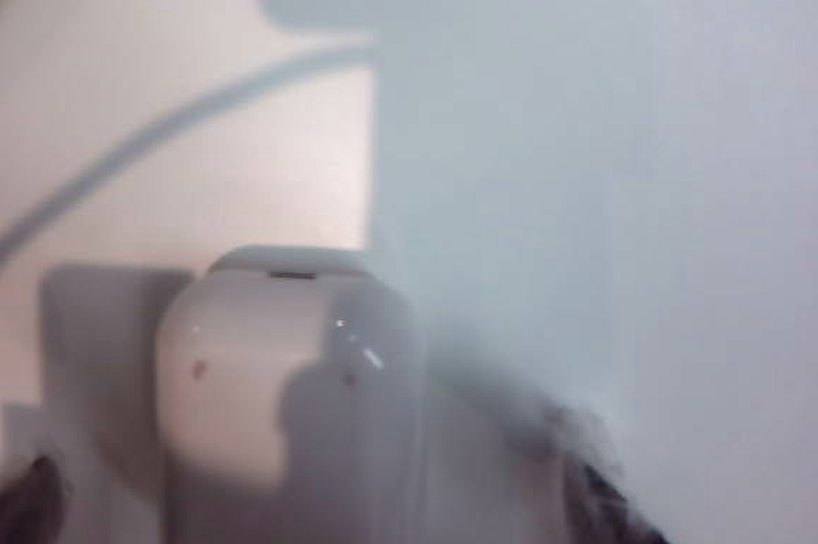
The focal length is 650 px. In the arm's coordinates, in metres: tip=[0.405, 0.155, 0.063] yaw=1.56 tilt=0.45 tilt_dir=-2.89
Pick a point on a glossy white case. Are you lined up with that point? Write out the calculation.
Glossy white case: at (288, 393)
Spot straight below the gripper: (312, 459)
Error right in the picture ≈ -0.003 m
Error up in the picture ≈ 0.010 m
Picture right, in the arm's axes = (cos(yaw), sin(yaw)) = (cos(1.56), sin(1.56)) = (0.011, 1.000)
Picture up, in the arm's axes = (-sin(yaw), cos(yaw)) = (-1.000, 0.011)
Move = error right × picture right + error up × picture up = -0.003 × (0.011, 1.000) + 0.010 × (-1.000, 0.011) = (-0.010, -0.003) m
Target = tip + move = (0.405, 0.155) + (-0.010, -0.003) = (0.395, 0.152) m
Distance to move = √((-0.010)² + (-0.003)²) = 0.010 m
Lined up (within 0.02 m)? 0.010 < 0.02, so yes
